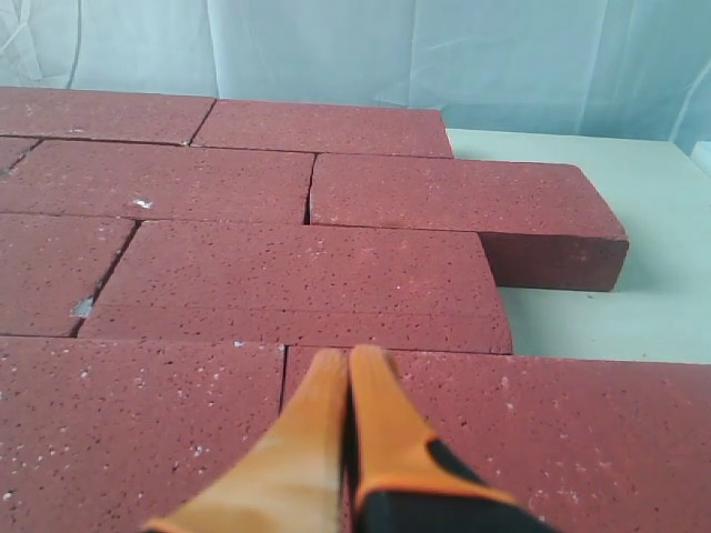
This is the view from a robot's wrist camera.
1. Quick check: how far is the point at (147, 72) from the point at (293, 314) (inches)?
20.2 inches
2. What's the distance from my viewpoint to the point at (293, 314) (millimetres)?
313 millimetres
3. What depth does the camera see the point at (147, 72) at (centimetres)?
69.5 centimetres
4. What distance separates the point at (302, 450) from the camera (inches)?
3.0 inches
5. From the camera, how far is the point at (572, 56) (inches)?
25.7 inches
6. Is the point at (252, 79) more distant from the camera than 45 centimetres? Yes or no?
yes
